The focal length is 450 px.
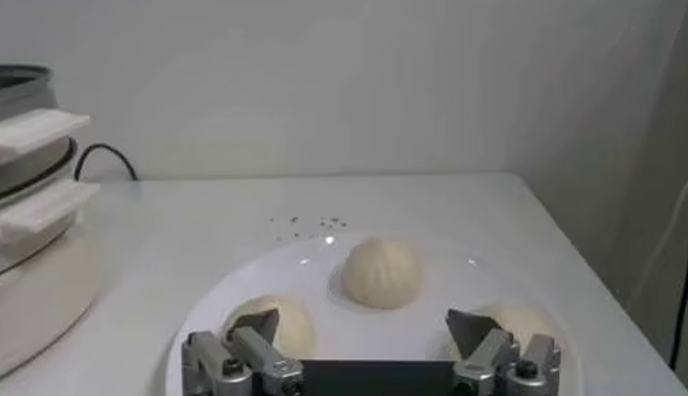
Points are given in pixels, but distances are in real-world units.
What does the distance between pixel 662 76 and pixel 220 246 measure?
66.4 cm

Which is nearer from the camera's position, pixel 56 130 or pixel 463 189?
pixel 56 130

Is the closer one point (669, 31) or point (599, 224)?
point (669, 31)

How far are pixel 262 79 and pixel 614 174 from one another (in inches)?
22.51

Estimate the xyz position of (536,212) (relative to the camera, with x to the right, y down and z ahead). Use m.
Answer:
(0.249, 0.019, 0.578)

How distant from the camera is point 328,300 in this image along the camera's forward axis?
43.8 centimetres

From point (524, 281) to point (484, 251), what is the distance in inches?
3.73

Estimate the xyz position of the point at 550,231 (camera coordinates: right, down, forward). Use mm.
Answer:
(247, 40, 533)

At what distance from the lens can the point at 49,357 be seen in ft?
1.283

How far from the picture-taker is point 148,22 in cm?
64.6

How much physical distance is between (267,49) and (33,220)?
413 millimetres

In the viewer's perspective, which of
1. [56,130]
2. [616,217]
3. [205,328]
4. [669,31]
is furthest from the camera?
[616,217]

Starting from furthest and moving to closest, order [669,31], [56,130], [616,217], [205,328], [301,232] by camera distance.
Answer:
1. [616,217]
2. [669,31]
3. [301,232]
4. [205,328]
5. [56,130]

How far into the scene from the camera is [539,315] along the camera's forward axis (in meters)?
0.346

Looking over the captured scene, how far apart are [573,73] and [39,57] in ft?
2.580

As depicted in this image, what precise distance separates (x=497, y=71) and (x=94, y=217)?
610 mm

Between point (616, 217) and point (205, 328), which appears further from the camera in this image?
point (616, 217)

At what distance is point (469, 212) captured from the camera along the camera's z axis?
1.927 ft

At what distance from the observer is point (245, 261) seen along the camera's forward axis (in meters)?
0.520

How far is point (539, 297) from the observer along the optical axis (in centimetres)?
38.2

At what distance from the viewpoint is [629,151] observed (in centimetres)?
70.2

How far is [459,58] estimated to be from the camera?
0.641m

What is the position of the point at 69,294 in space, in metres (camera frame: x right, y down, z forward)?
(-0.244, 0.086, 0.394)
